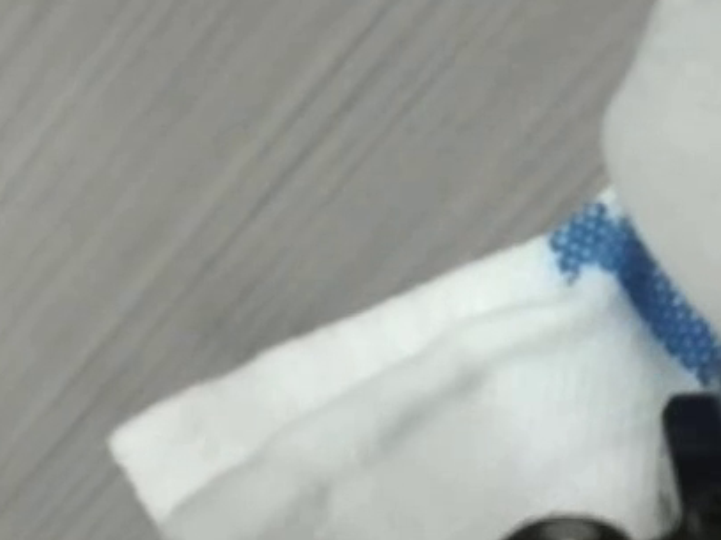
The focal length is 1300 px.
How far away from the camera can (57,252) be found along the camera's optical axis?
20.2 cm

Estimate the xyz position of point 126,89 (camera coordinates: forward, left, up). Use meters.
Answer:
(0.192, 0.032, 0.025)

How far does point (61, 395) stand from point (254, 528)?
40 mm

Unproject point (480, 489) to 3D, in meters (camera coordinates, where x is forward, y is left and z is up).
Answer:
(0.180, -0.017, -0.031)

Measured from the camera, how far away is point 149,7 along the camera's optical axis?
18.8cm

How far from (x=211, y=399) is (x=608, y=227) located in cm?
6.4

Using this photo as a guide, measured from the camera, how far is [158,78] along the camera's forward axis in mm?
190

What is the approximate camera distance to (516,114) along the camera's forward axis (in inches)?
6.90

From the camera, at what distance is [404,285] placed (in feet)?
0.61

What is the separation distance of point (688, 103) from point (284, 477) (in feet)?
0.26

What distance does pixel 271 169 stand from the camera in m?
0.19

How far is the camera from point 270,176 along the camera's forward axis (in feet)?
0.62

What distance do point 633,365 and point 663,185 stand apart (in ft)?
0.10

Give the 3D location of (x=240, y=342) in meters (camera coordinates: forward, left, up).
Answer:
(0.197, 0.017, -0.011)

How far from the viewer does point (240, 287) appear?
195mm

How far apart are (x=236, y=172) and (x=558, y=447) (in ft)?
0.20

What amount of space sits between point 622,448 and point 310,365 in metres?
0.05

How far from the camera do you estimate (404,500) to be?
0.18m

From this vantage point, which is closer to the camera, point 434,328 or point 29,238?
point 434,328
